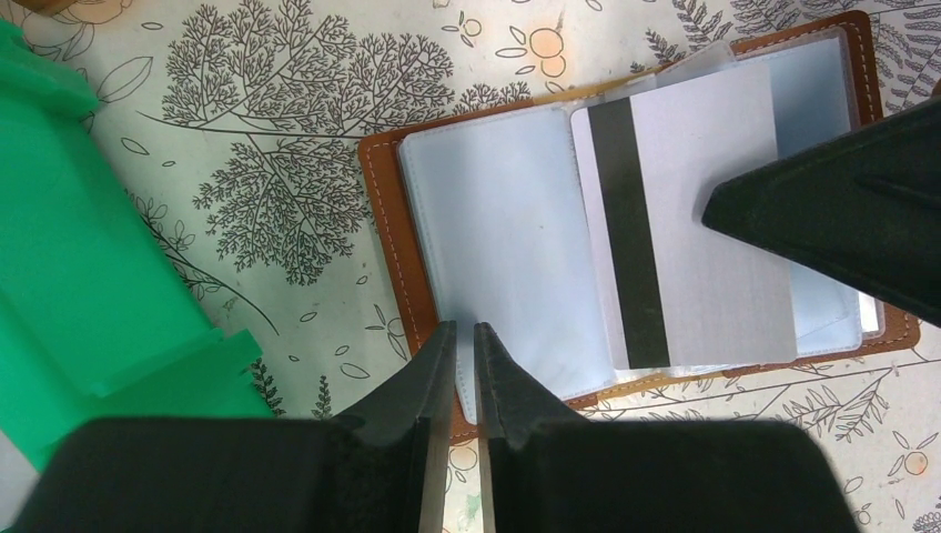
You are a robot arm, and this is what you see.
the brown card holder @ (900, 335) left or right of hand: right
